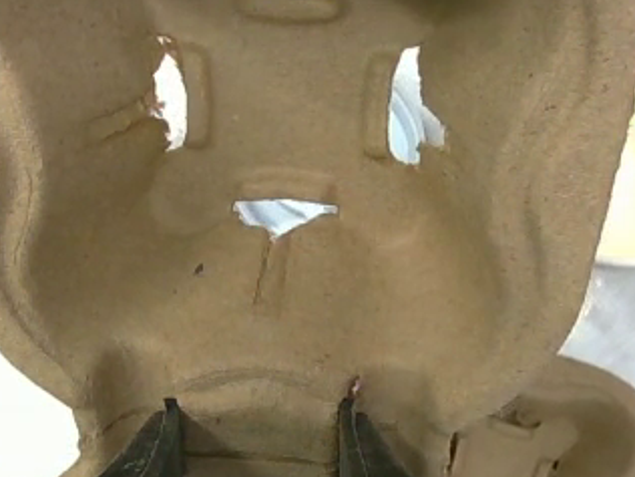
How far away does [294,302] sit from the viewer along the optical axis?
150 millimetres

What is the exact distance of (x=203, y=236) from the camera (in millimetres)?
160

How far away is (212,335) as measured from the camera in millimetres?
146

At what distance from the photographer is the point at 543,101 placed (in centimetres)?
11.4

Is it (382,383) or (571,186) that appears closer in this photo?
(571,186)

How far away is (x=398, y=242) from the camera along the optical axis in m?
0.155

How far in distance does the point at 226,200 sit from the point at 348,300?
0.033 m

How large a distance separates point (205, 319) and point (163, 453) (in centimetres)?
3.4

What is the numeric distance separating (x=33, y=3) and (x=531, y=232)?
8.3 cm

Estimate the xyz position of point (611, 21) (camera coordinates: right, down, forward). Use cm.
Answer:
(3.8, -2.8, 10.8)

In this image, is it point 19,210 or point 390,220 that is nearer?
point 19,210

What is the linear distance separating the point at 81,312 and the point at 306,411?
0.044m

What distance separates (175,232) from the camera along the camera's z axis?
0.159m

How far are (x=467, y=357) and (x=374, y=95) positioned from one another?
52 mm

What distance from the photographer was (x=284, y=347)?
0.143 metres

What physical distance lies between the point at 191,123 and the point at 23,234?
0.144 feet

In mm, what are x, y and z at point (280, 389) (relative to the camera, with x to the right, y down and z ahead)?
(-7, 27, 139)

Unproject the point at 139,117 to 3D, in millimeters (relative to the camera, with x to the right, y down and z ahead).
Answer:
(-33, -22, 149)

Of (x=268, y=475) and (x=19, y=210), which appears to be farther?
(x=268, y=475)

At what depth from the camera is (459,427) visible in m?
0.140

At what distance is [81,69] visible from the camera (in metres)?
0.134
